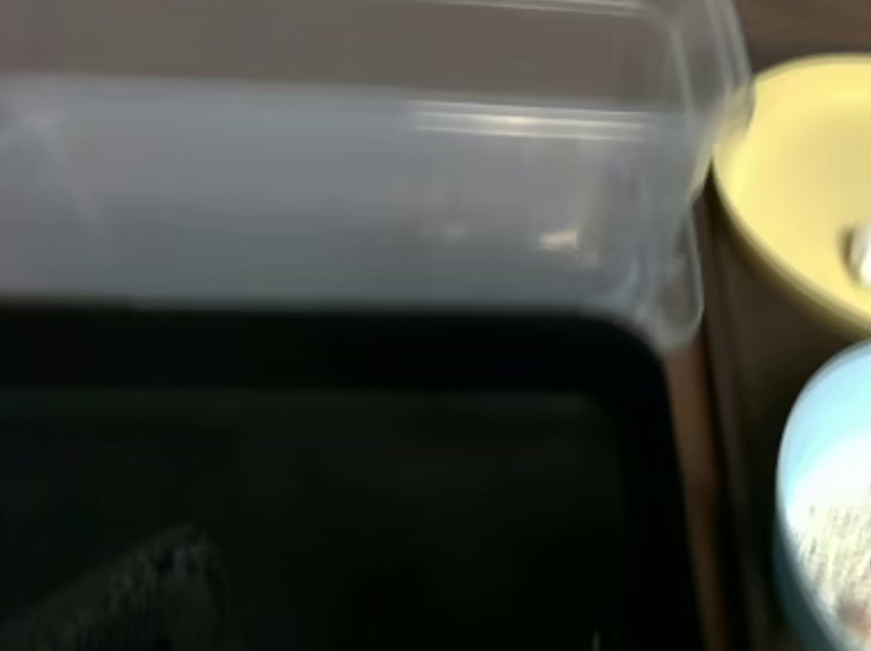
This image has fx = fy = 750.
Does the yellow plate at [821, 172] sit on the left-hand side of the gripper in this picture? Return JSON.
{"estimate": false}
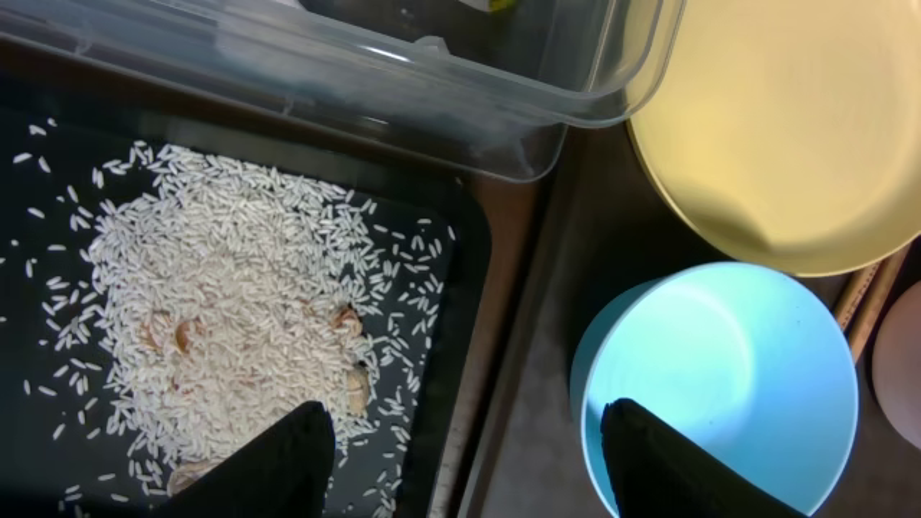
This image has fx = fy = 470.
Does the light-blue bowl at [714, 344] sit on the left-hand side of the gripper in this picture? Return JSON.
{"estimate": false}
